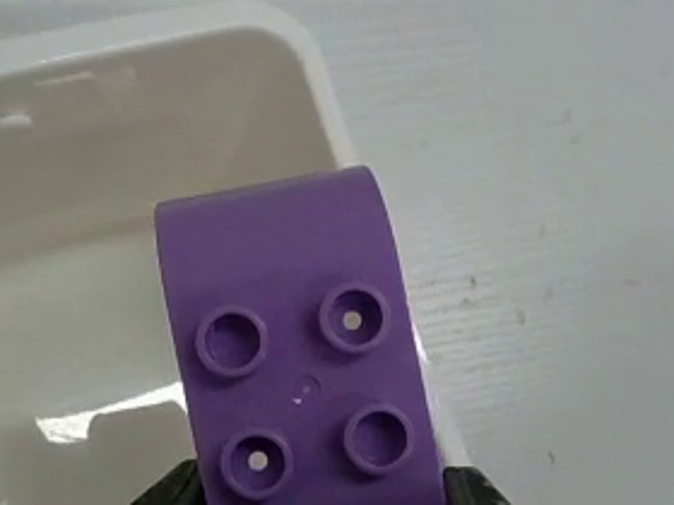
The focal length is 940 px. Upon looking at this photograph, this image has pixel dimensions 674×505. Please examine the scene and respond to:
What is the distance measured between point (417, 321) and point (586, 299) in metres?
0.06

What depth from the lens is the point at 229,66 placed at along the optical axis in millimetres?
194

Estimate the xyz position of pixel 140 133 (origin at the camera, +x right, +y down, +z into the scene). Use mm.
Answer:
(-41, -25, 207)

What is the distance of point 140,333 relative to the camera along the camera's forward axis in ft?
0.84

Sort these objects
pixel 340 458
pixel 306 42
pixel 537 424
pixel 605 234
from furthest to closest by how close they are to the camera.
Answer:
1. pixel 605 234
2. pixel 537 424
3. pixel 306 42
4. pixel 340 458

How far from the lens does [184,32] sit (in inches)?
7.23

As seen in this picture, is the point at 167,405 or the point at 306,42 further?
the point at 167,405

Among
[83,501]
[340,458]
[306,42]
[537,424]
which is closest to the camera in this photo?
[340,458]

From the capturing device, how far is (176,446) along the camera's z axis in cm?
25.0

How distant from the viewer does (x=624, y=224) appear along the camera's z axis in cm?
31.1

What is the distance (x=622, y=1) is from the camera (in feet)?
1.10

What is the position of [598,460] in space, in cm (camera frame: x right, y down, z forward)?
(8.1, 6.5, 28.4)

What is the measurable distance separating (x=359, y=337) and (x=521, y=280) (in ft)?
0.56

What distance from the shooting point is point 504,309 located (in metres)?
0.29

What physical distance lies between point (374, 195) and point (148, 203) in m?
0.12

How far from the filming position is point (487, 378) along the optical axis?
28.2 cm

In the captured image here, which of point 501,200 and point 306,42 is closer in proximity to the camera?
point 306,42

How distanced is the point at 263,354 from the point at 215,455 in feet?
0.05

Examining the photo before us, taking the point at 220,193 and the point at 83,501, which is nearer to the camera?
the point at 220,193

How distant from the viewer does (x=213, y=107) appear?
0.20 m

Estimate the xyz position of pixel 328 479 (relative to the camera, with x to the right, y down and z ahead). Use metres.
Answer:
(-0.001, 0.032, 0.128)

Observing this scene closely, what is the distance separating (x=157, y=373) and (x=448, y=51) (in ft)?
0.46

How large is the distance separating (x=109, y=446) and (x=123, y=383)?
0.02 metres
